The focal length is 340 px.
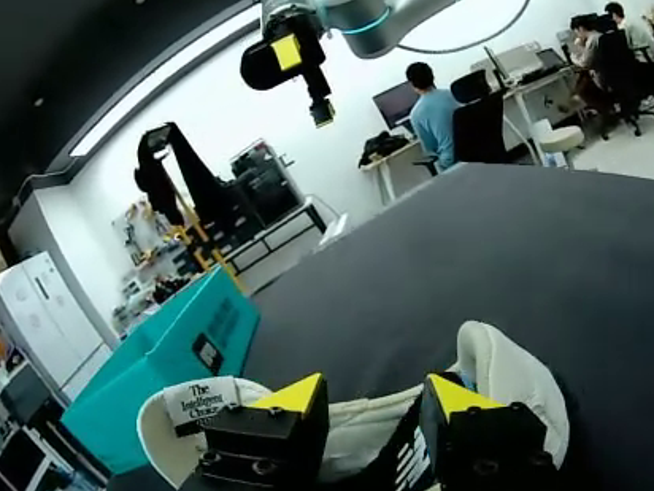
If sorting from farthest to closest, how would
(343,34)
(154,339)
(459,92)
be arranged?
(459,92) → (154,339) → (343,34)

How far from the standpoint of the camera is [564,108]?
2562 mm

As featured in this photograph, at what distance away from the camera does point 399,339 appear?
35.7 cm

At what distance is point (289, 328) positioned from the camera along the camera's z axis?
1.851ft

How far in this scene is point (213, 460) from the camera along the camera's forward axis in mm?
73

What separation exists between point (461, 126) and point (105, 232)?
360.8 centimetres

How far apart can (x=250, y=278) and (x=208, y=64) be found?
86.37 inches

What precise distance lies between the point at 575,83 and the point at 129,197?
4.70 m

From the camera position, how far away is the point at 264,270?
3285 mm

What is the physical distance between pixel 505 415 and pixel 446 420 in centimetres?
1.6

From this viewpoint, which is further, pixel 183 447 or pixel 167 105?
pixel 167 105

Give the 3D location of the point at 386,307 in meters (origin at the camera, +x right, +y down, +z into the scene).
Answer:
(0.079, 0.083, 0.441)

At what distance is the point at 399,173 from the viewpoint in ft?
9.12

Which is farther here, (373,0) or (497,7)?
(497,7)

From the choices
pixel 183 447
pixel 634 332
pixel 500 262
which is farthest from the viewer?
pixel 500 262

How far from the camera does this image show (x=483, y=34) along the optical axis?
275.2 cm

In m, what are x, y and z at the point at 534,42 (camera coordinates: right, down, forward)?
(2.239, -2.354, 2.746)

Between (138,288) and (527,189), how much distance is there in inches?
140.68

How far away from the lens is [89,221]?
3.15m

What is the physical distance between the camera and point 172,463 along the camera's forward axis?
0.12 m

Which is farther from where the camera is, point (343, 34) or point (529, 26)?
point (529, 26)

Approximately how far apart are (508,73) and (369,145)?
5.624 feet

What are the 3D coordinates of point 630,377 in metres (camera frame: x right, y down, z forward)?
(0.195, 0.088, 0.139)
